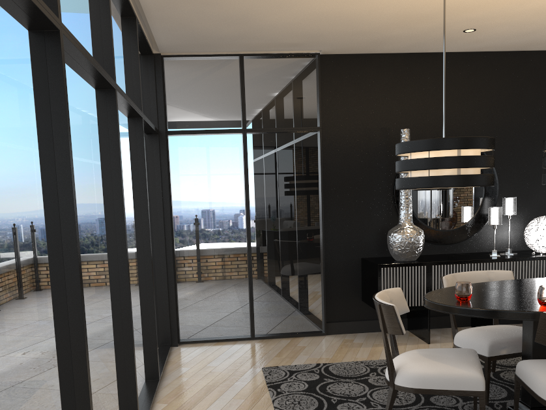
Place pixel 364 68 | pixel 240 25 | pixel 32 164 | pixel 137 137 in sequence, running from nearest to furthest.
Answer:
pixel 32 164 → pixel 137 137 → pixel 240 25 → pixel 364 68

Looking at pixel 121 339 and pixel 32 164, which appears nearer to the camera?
pixel 32 164

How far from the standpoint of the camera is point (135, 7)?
433 centimetres

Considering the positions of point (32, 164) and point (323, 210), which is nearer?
point (32, 164)

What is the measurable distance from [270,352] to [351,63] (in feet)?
9.36

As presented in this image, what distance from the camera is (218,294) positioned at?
561cm

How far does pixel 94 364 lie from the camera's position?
2478 mm

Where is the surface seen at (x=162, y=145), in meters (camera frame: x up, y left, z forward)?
(0.54, 1.02, 5.42)

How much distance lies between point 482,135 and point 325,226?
181 centimetres

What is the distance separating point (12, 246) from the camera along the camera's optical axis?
160 centimetres

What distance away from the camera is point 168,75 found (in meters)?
5.54

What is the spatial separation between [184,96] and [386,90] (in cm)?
194

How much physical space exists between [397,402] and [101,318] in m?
2.08

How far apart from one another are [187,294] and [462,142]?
10.9 ft

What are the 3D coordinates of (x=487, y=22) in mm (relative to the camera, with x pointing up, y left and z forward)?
(1460, -1735, 4903)

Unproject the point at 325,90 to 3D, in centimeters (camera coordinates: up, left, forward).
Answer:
(109, -50, 572)

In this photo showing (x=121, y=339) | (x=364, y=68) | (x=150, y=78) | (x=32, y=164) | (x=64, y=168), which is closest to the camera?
(x=32, y=164)

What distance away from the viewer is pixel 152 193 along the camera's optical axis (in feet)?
16.7

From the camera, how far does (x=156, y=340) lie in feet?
14.2

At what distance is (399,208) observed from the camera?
5.44 meters

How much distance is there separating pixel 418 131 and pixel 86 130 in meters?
3.90

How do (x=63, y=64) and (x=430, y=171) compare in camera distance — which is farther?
(x=430, y=171)

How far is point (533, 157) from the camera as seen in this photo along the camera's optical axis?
19.5 ft
